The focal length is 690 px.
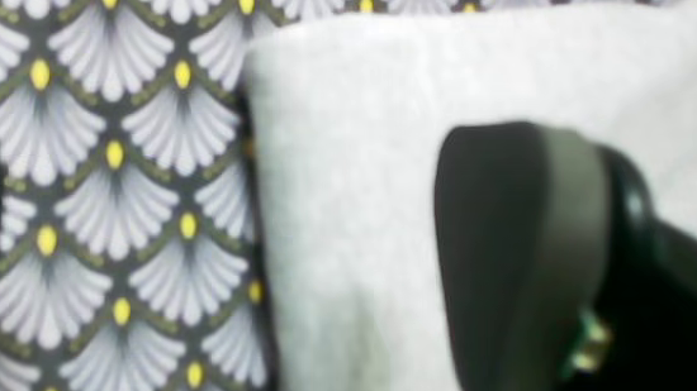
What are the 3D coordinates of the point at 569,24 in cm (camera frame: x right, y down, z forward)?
(5.7, -4.5, 19.6)

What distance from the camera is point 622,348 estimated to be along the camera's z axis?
3.21 inches

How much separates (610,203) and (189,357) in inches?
5.09

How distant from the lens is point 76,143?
162mm

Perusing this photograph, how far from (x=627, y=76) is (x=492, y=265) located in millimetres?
133

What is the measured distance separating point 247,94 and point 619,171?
0.109m

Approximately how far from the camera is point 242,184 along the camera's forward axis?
18.7 cm

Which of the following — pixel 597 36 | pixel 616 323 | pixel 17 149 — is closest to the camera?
pixel 616 323

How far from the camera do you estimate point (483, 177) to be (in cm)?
9.1

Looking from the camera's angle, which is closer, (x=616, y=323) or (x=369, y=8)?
(x=616, y=323)

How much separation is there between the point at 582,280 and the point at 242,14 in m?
0.132

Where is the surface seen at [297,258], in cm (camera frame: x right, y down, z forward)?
(-1.3, 1.6, 17.0)

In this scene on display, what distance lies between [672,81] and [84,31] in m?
0.162

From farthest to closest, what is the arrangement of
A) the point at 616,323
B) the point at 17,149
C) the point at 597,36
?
the point at 597,36, the point at 17,149, the point at 616,323

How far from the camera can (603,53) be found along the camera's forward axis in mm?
198

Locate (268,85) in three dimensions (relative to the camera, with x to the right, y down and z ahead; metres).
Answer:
(-0.020, -0.027, 0.168)

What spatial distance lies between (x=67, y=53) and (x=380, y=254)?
92 millimetres

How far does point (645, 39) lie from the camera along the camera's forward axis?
20.8 centimetres

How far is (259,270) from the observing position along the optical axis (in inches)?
7.53

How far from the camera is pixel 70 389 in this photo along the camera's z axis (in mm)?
162

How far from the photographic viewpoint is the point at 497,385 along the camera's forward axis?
0.088 metres

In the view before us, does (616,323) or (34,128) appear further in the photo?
(34,128)
